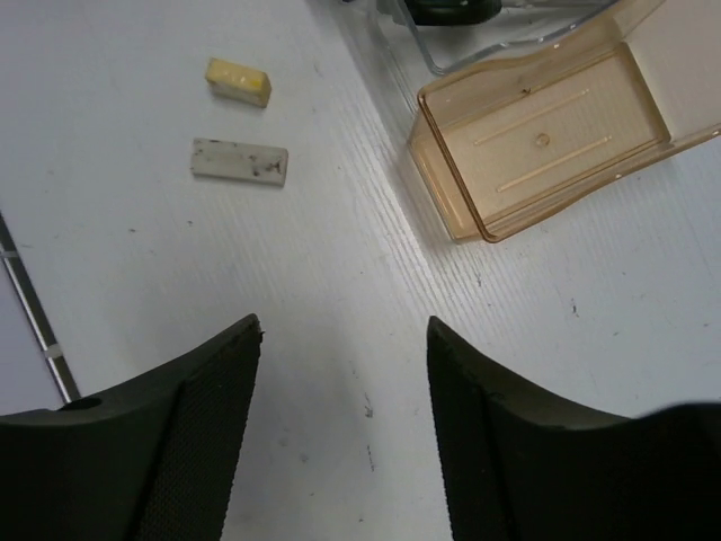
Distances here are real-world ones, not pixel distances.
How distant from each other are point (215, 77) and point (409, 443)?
0.240m

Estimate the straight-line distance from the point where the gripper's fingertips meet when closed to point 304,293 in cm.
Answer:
11.9

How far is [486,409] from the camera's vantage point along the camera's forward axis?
0.078 meters

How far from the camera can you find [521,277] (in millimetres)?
269

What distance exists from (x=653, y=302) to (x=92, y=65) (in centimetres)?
37.2

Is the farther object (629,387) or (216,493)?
(629,387)

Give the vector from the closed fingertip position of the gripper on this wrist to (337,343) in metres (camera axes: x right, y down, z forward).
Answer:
(-0.008, 0.023, 0.115)

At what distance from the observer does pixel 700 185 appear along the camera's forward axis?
0.896 ft

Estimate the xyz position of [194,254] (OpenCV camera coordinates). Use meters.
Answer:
(-0.100, -0.014, 0.263)

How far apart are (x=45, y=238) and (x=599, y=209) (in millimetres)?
337

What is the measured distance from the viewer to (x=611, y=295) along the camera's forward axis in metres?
0.270

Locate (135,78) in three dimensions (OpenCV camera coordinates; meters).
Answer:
(-0.136, -0.120, 0.264)

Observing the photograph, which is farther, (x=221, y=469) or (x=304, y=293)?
(x=304, y=293)

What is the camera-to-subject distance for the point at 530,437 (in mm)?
58

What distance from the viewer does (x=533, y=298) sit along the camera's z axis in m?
0.269

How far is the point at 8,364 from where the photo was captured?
25.7 cm

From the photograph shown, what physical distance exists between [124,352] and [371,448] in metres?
0.158

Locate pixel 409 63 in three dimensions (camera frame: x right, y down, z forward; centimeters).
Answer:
(3.0, -13.1, 26.9)

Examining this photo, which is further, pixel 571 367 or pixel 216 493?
pixel 571 367

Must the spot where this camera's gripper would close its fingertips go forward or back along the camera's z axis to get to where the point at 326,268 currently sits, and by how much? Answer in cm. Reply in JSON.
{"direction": "forward", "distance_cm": 11.6}

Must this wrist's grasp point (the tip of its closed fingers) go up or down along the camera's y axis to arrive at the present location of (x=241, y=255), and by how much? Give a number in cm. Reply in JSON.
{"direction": "up", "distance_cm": 3.0}

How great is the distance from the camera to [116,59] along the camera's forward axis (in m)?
0.264

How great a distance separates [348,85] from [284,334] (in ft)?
0.511

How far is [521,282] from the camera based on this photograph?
269mm

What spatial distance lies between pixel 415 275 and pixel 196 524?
0.195 metres
